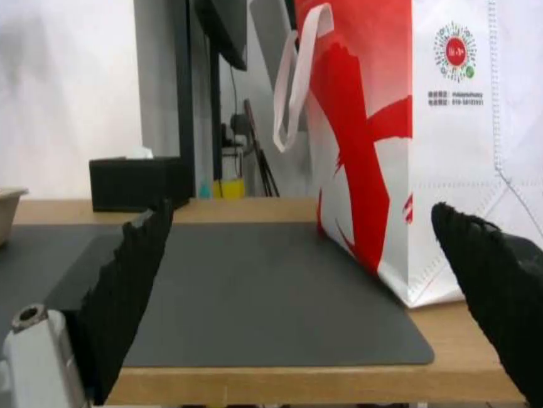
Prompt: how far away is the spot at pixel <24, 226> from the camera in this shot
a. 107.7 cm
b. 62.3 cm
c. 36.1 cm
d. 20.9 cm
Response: b

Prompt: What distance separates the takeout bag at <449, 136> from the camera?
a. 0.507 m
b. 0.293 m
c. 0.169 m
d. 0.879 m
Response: b

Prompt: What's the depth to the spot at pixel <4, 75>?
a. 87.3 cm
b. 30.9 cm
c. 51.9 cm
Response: a

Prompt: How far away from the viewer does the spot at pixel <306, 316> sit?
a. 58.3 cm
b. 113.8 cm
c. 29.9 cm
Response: c

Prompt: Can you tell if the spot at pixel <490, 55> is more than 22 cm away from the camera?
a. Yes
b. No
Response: a

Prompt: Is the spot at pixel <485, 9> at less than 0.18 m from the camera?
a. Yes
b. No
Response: b

